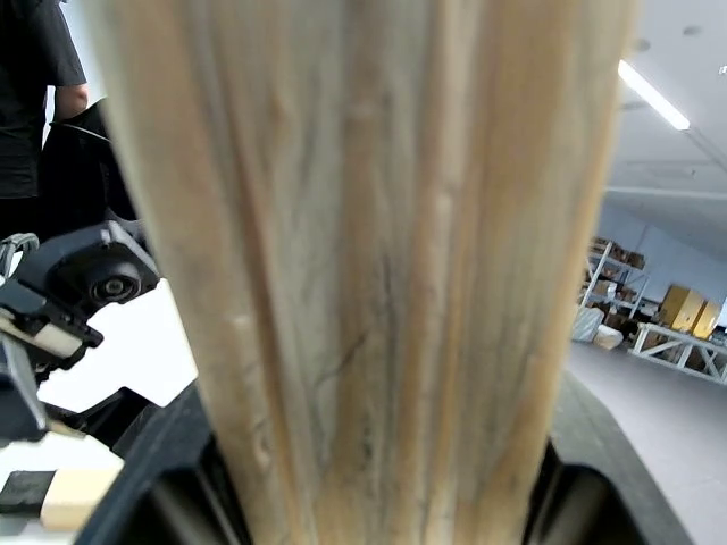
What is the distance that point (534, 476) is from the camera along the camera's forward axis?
2.35 inches

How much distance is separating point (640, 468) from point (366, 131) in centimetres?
7.0

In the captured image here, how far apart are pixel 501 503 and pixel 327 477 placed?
32 millimetres

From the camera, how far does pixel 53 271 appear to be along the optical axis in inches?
6.30

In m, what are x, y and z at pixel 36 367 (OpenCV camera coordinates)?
(-0.166, 0.038, 0.167)

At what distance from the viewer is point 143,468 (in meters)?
0.056

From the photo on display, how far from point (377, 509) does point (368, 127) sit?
6.5 centimetres

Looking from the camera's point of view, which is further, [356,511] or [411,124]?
[356,511]

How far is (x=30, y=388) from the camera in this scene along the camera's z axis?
0.157 m

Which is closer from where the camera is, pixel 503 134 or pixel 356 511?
pixel 503 134

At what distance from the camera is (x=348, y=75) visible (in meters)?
0.040

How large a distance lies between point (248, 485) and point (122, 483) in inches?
0.76

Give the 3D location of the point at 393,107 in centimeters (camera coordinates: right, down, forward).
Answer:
(0.2, -2.2, 4.1)

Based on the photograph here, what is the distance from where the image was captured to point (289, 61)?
1.57 inches

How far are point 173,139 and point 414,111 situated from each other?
0.030m

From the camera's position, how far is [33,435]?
154 millimetres

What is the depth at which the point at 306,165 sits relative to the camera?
0.142 ft

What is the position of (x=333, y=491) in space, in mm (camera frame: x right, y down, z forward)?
(-8, 37, 64)

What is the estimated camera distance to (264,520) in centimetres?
6.6

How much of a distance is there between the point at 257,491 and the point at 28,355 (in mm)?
176

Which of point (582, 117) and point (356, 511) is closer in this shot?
point (582, 117)
